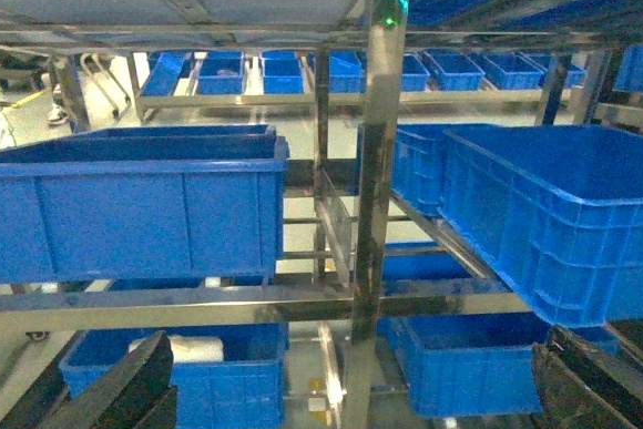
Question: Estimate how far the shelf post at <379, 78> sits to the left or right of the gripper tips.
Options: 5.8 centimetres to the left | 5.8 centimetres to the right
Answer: 5.8 centimetres to the right

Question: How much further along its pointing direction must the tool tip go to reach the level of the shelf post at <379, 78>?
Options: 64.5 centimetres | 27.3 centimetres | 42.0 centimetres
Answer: 42.0 centimetres

